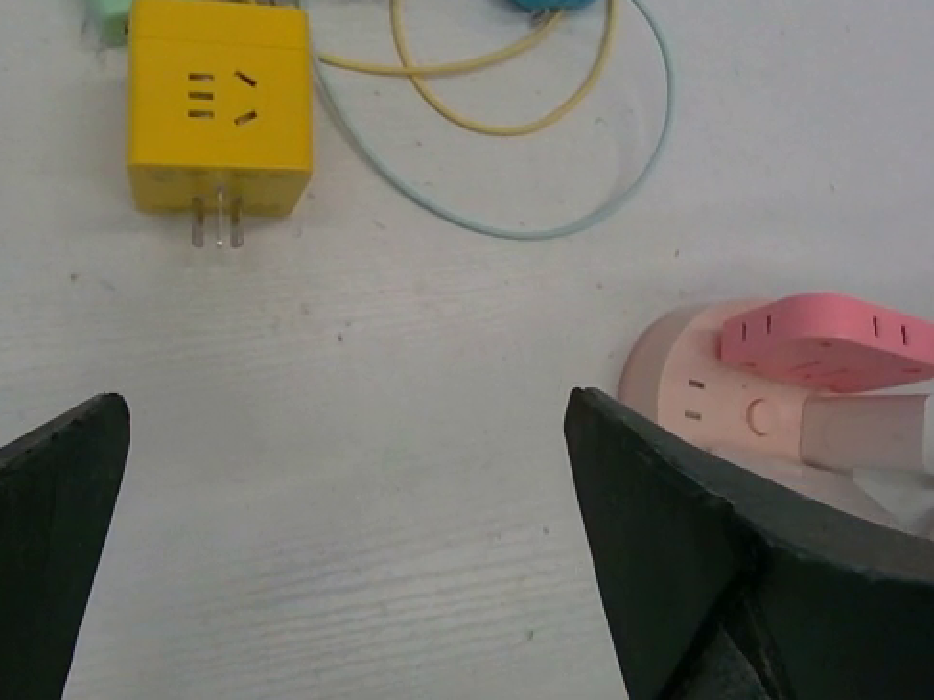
the yellow cube adapter horizontal side vs hand = left
the socket sideways distance from gripper = 13 centimetres to the right
fingertips → the plug = 19 centimetres
the yellow cube adapter distance along gripper axis = 12 centimetres
the socket range from camera = 30 centimetres
